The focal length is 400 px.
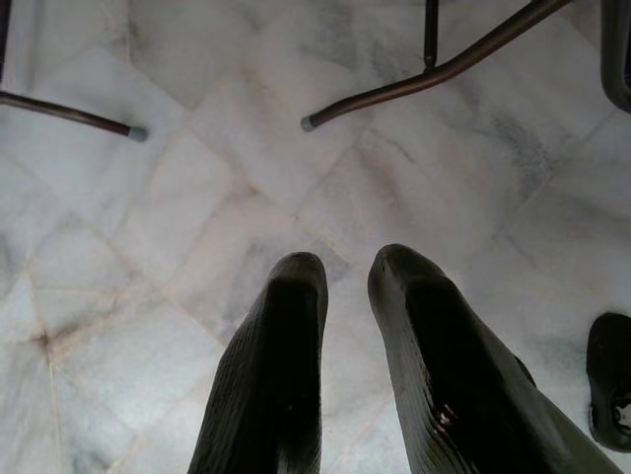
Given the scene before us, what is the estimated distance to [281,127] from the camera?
69.7 cm

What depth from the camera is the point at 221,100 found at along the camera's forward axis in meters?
0.728

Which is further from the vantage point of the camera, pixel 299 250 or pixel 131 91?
pixel 131 91

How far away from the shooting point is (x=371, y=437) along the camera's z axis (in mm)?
627

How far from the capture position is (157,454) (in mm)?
678

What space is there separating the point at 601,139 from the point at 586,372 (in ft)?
1.189

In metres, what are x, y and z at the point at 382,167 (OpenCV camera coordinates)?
(0.102, -0.116, 0.666)

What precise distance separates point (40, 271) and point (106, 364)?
8.81 inches

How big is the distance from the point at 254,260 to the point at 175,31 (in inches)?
19.61

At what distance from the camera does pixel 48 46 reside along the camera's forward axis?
0.830m

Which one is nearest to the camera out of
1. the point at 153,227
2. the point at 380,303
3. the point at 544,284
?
the point at 380,303

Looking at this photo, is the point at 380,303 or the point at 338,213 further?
the point at 338,213

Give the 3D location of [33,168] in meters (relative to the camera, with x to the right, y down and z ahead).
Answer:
(-0.579, -0.138, 0.793)

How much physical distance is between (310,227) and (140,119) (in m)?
0.397

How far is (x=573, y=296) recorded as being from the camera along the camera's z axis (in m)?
0.607

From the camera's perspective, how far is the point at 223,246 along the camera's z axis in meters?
0.691

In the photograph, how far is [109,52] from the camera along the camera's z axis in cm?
80.7

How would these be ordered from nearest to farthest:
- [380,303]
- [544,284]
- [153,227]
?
[380,303] → [544,284] → [153,227]

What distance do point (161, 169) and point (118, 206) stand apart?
0.107 m

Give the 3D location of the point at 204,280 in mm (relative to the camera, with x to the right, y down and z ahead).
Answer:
(-201, 76, 691)

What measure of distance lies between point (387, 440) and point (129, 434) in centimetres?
44.3

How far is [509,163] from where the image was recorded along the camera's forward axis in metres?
0.642
